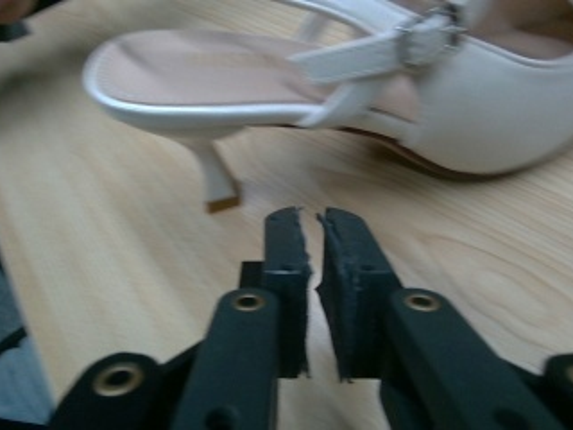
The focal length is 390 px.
How far into the scene is point (324, 174), counting from the camera? A rough figure will do. 7in
Do you think point (425, 47) or point (493, 115) is closer to the camera? point (425, 47)
How far is point (129, 61) from where the picture was taken? A rough figure will do. 5in
